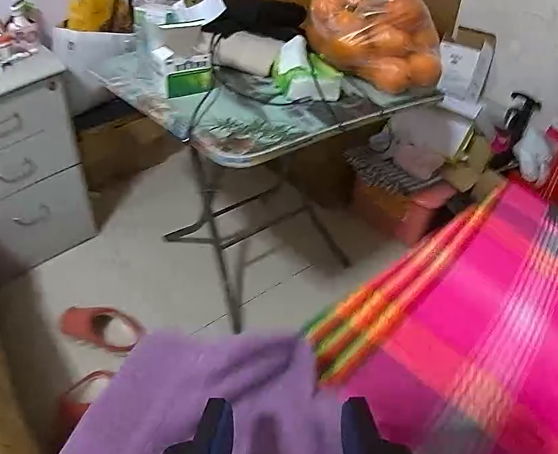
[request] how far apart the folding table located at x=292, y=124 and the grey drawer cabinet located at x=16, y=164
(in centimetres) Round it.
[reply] 77 cm
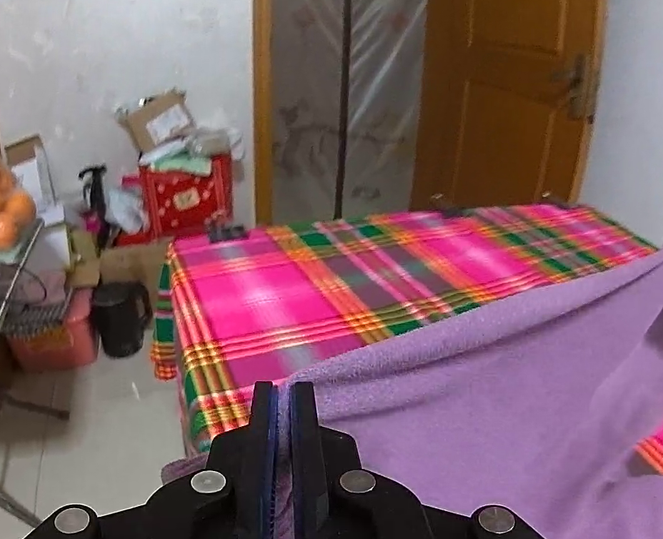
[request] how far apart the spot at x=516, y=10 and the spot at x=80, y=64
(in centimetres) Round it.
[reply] 149 cm
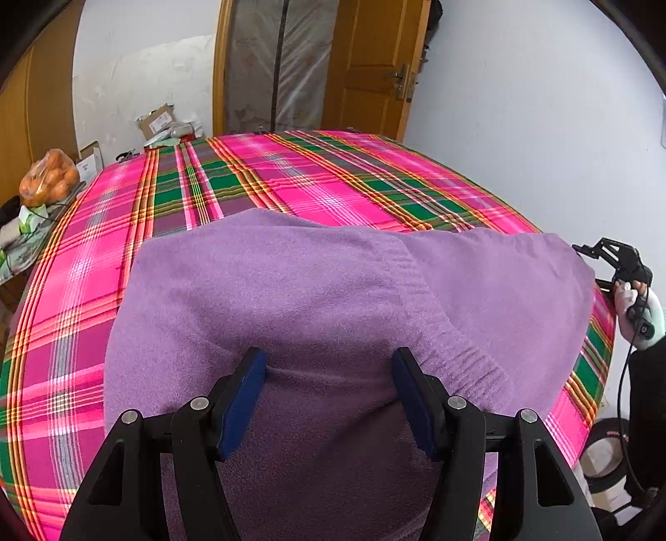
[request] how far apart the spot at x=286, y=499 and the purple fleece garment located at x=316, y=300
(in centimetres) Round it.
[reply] 10 cm
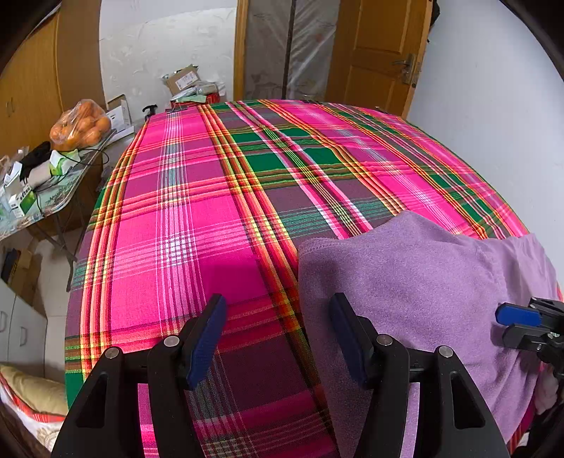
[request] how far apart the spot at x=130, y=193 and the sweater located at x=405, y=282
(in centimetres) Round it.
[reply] 26 cm
